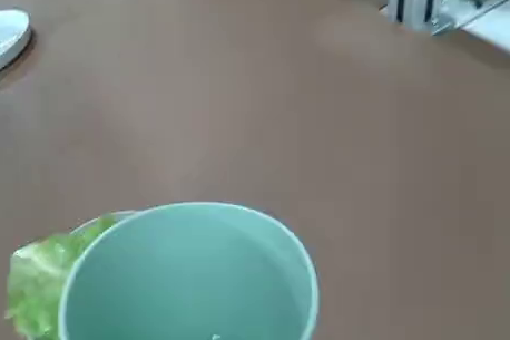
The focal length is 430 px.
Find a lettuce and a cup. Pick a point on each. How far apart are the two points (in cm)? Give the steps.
Lettuce: at (40, 266), depth ~ 29.7 cm
Cup: at (188, 311), depth ~ 15.1 cm
Difference across the image ~ 11.6 cm
Depth difference = 29.7 - 15.1 = 14.6 cm
Straight-line distance = sqrt(difference across the image**2 + depth difference**2) = sqrt(11.6**2 + 14.6**2) = 18.6 cm
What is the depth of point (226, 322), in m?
0.153
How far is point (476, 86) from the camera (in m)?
0.386
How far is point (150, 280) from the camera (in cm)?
14.0
